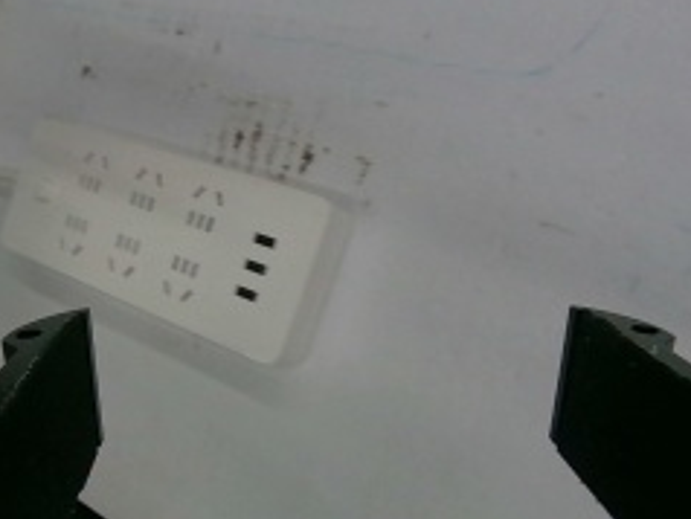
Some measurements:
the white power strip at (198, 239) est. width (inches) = 3.3
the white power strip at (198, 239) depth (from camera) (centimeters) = 33.5
